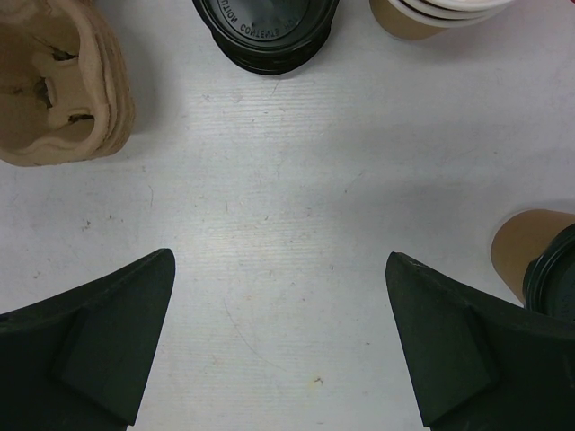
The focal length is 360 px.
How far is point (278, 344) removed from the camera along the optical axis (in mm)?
334

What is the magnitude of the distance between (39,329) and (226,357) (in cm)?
30.0

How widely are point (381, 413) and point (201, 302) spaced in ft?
0.672

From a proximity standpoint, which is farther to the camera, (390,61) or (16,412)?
(390,61)

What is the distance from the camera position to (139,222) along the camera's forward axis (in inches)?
12.57

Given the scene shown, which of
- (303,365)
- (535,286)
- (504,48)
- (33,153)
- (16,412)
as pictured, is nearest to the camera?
(16,412)

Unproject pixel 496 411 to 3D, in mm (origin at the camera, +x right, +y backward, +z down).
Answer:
(44, -74, 42)

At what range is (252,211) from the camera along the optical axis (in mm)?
306

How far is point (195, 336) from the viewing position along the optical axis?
341 millimetres

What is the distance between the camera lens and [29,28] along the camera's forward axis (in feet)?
0.767

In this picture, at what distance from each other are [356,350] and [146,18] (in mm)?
336

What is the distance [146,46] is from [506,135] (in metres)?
0.293

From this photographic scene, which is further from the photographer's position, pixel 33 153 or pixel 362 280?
pixel 362 280

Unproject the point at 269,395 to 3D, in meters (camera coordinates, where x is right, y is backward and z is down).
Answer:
(-0.016, -0.349, 0.180)

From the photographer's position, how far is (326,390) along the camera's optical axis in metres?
0.340

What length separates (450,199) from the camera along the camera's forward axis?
287 millimetres

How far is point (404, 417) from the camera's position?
339mm
